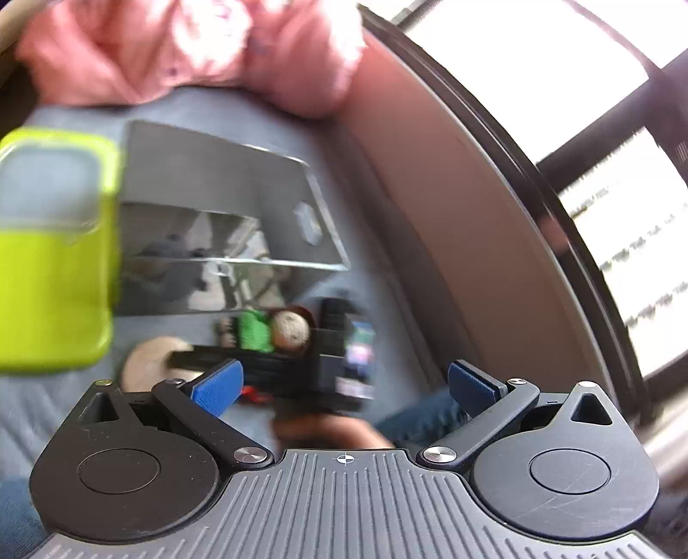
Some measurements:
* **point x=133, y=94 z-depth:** 42.3 centimetres
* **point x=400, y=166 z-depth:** 76.0 centimetres
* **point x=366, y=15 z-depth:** 84.8 centimetres
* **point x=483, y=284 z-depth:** 63.3 centimetres
